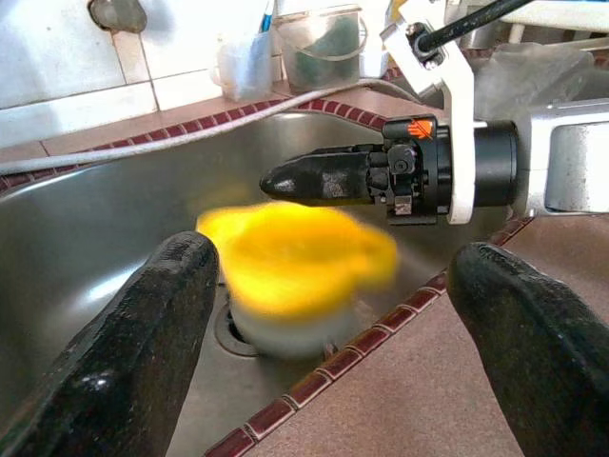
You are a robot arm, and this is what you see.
Does the white tiled wall at [58, 58] fall at a range of less than 60 cm from the camera?
Options: No | Yes
-> Yes
Depth reading at the stainless-steel sink basin at [86, 237]?
Options: 38.8 cm | 68.3 cm
-> 38.8 cm
Looking at this photo, what's the depth of the point at [478, 168]?
Options: 4.8 cm | 19.4 cm | 38.9 cm | 9.7 cm
-> 19.4 cm
Depth of the point at [422, 182] from the viewer?
Options: 10.7 cm | 19.8 cm | 5.8 cm | 3.1 cm
-> 19.8 cm
Tell me how far into the scene the grey hose at [193, 136] sits, measured from the camera.
Options: 161.9 cm | 82.0 cm | 21.0 cm | 41.5 cm
-> 41.5 cm
How big is the depth gap between the point at [459, 356] and the point at [540, 418]?
Options: 10.6 cm | 14.9 cm
-> 10.6 cm
